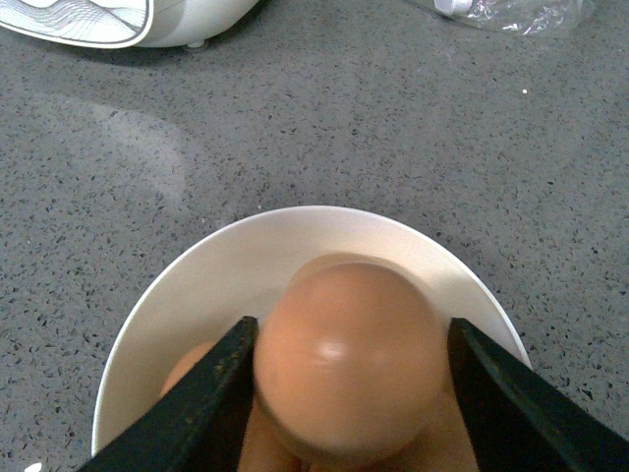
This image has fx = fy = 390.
### Distance of the spot at pixel column 438, row 378 from the lens in inches?
3.1

### The spot at pixel column 486, row 344 or the spot at pixel column 247, row 34: which one is farther away from the camera?
spot at pixel column 247, row 34

### how far behind the spot at pixel column 435, row 454, depth-wise, is the spot at pixel column 265, row 108 in inches?
5.4

### distance from the spot at pixel column 317, row 68 to the spot at pixel column 247, row 34 in inches?
2.5

